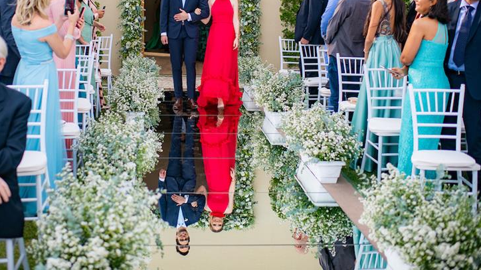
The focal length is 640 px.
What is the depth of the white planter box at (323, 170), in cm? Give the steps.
Opposite edges: (300, 157), (345, 165)
True size ≈ 39.5 cm
Apparent size = √((345 - 300)² + (165 - 157)²) = 46 px
Distance from the camera = focal length × true size / apparent size = 640 × 39.5 / 46 = 549.6 cm
